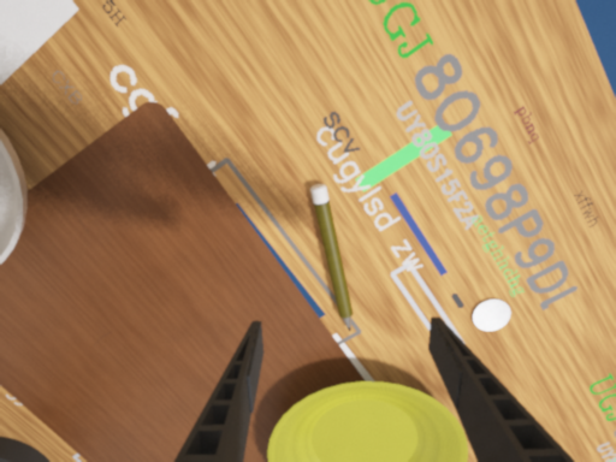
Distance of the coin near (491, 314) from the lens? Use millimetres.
270 mm

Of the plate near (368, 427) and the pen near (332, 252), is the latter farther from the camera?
No

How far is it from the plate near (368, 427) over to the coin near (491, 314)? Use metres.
0.131 m

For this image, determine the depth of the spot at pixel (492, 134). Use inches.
9.0 in

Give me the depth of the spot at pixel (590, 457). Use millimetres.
318 mm

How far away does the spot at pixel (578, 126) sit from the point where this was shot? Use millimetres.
226 mm

